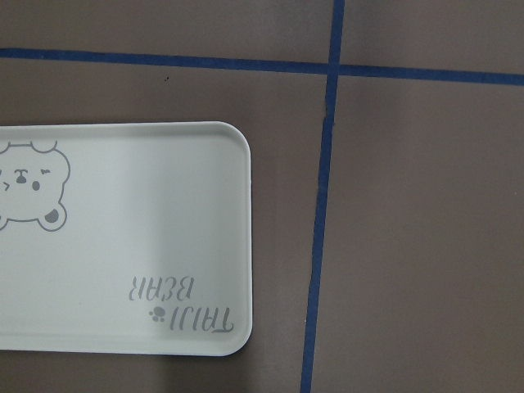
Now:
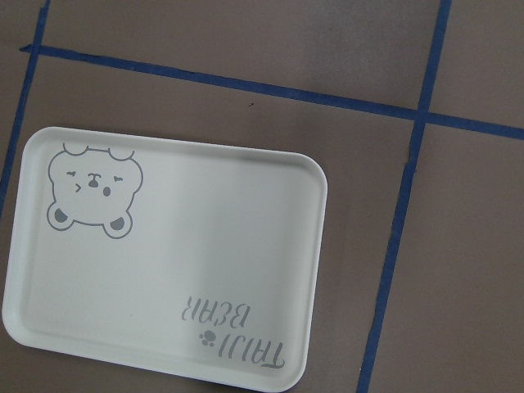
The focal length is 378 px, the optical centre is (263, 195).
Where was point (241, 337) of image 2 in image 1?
[190, 308]
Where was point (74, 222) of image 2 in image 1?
[8, 220]
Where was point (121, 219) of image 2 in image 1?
[55, 210]
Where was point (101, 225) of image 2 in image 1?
[36, 220]
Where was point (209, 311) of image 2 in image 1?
[155, 288]
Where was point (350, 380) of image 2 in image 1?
[297, 332]
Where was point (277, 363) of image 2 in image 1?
[227, 328]
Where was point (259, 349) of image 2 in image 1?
[208, 316]
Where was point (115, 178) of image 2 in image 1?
[43, 171]
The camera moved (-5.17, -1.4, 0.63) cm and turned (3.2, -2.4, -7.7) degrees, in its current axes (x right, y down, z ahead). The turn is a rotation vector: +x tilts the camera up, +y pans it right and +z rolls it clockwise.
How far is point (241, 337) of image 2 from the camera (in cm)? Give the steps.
Match in image 1: (190, 308)
Lens distortion: small
With the camera's turn undone = (190, 308) rotated by (-3.2, 2.4, 7.7) degrees = (189, 320)
Disparity in x = 189 - 241 = -52 px
Pixels from centre = 189 - 263 = -74 px
Depth = (focal length * move right - pixels from centre * move ahead) / disparity = (378 * (-5.17) - (-74) * 0.63) / (-52) = (-1954.26 - (-46.62)) / (-52) = -1907.64 / (-52) = 36.7 cm
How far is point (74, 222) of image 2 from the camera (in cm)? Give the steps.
Match in image 1: (8, 220)
Lens distortion: small
With the camera's turn undone = (8, 220) rotated by (-3.2, 2.4, 7.7) degrees = (27, 208)
Disparity in x = 27 - 74 = -47 px
Pixels from centre = 27 - 263 = -236 px
Depth = (focal length * move right - pixels from centre * move ahead) / disparity = (378 * (-5.17) - (-236) * 0.63) / (-47) = (-1954.26 - (-148.68)) / (-47) = -1805.58 / (-47) = 38.4 cm
